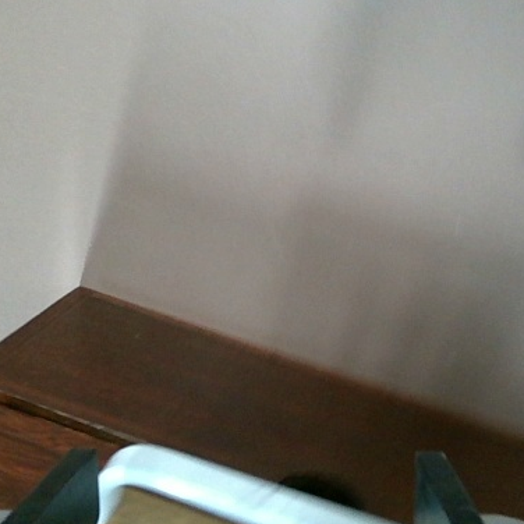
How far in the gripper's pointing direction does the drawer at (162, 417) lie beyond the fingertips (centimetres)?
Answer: 8.4 cm
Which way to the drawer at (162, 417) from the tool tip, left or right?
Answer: left
